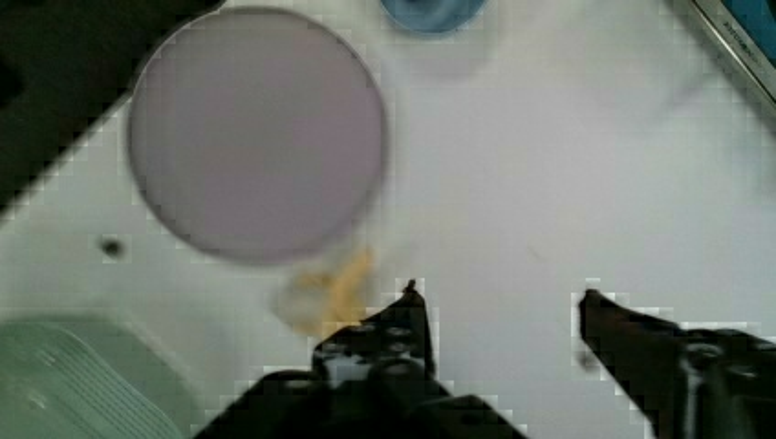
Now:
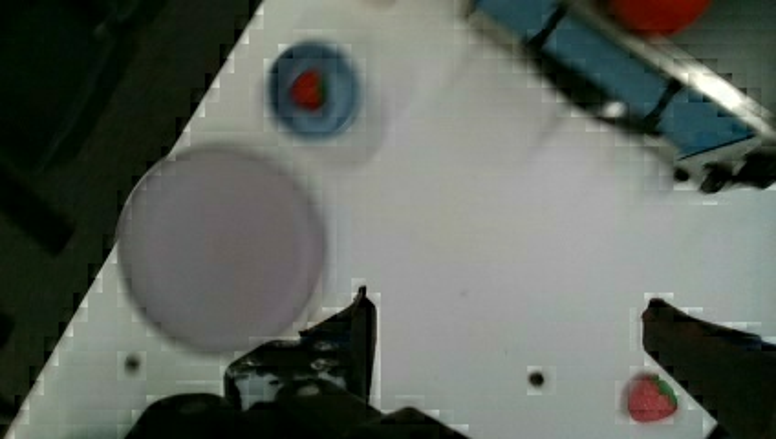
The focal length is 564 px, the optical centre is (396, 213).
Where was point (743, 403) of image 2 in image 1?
on the gripper
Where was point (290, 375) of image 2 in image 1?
on the gripper
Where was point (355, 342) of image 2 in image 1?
on the gripper
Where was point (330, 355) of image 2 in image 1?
on the gripper
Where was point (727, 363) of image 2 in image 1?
on the gripper
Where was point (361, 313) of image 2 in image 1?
on the gripper
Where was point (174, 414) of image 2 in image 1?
on the gripper
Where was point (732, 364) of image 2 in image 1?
on the gripper
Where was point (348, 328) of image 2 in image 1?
on the gripper
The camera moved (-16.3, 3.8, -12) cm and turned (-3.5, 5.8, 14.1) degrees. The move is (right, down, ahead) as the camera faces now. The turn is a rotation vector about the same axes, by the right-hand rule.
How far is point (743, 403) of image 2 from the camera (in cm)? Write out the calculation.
In image 1: it moves with the camera, so can't triangulate
Depth ≈ 12.3 cm
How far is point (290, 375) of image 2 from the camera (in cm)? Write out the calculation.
In image 1: it moves with the camera, so can't triangulate
Depth ≈ 10.7 cm
